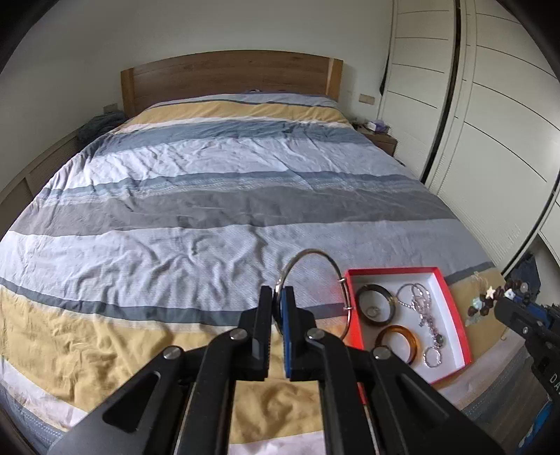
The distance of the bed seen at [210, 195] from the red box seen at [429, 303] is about 2 feet.
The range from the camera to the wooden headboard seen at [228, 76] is 4 feet.
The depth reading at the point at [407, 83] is 4 feet.
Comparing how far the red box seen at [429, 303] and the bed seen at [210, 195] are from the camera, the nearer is the red box.
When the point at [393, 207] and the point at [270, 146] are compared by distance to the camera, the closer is the point at [393, 207].
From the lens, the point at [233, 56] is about 4 feet away.
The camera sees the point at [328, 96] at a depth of 5 feet.
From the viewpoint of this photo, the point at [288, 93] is 4 feet away.
